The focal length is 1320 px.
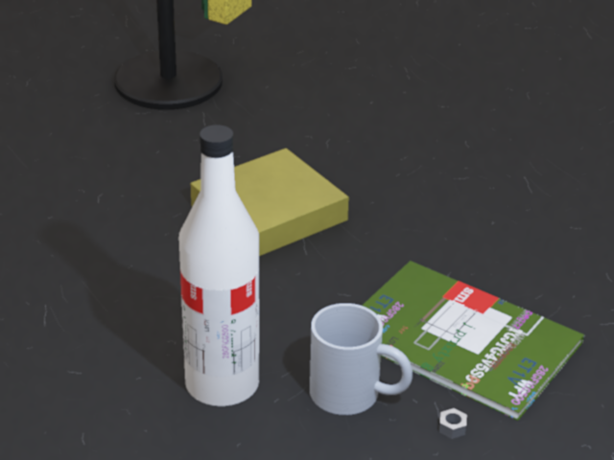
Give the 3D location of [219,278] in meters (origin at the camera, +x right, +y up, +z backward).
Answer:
(-0.083, -0.046, -1.248)

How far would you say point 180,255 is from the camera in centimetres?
126.4

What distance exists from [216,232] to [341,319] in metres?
0.192

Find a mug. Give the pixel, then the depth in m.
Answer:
[350, 368], 1.301 m

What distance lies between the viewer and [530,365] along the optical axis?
1.387 metres

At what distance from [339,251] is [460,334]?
0.673ft

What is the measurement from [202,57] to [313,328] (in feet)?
2.327

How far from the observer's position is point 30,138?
5.735ft

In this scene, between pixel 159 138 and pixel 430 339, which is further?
pixel 159 138

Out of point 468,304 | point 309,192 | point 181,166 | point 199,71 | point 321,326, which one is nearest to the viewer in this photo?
point 321,326

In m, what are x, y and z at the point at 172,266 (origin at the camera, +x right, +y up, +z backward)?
(-0.156, -0.043, -1.529)

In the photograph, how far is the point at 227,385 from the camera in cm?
132.9

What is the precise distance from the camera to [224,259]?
1.236 m

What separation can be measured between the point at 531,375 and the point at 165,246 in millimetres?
461

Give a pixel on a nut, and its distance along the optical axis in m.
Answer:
(453, 428), 1.305 m

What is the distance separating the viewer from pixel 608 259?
5.114ft

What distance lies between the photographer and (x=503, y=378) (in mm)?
1370

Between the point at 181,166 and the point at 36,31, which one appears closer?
the point at 181,166

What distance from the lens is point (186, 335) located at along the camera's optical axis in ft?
4.313
